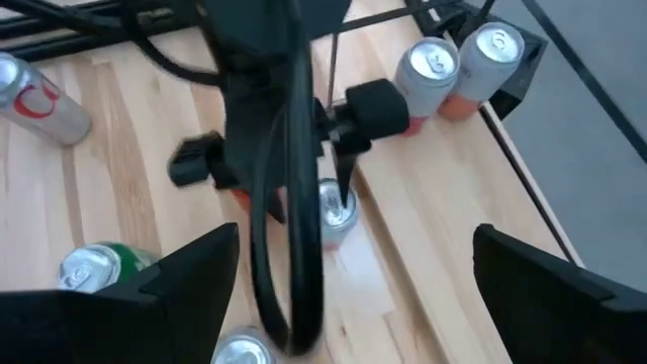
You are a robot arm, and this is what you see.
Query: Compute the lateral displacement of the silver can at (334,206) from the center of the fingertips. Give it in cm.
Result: Left: 0.4 centimetres
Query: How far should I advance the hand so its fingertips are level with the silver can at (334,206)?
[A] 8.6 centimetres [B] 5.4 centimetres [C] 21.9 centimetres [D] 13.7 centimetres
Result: [C]
